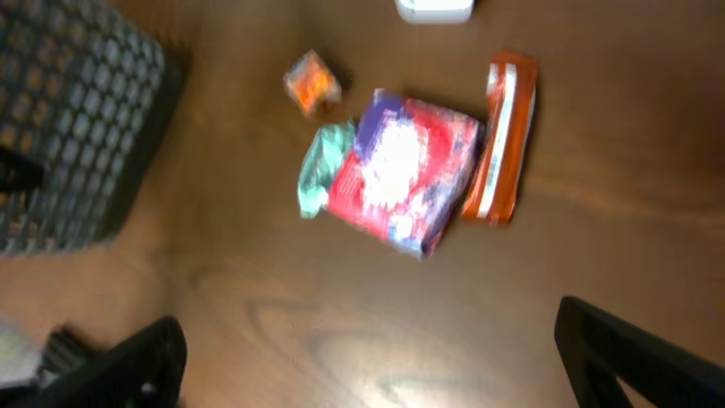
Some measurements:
For this frame, decide whether the end effector is aligned with the green packet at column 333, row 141 to within 3 cm. -> No
Is the gripper currently to the right of the package at column 489, row 203, so that it must move left? -> No
Distance from the jaw tips to the green packet along the approach axis? Reply in plain English. -> 31.6 cm.
